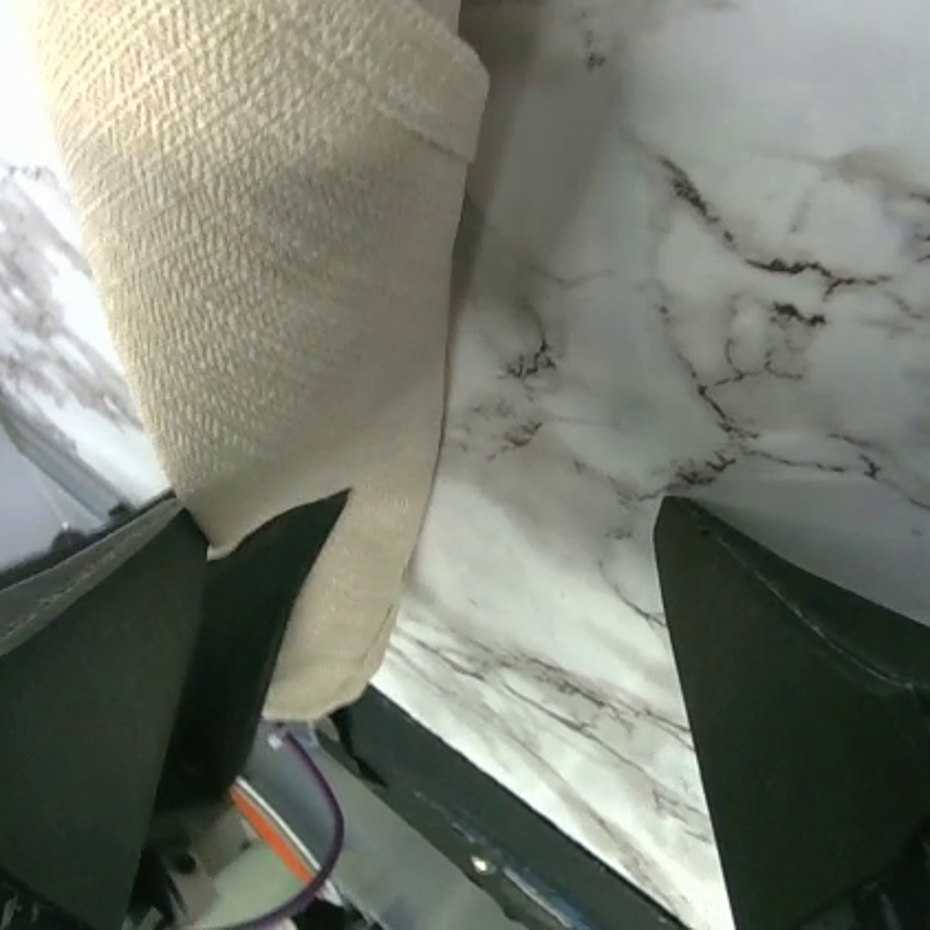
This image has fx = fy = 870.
Is the tan woven cloth napkin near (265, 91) positioned to the left or right of the gripper in this frame?
Options: left | right

left

So how far away from us is the tan woven cloth napkin in this picture?
Options: 37 centimetres | 19 centimetres | 9 centimetres | 5 centimetres

9 centimetres

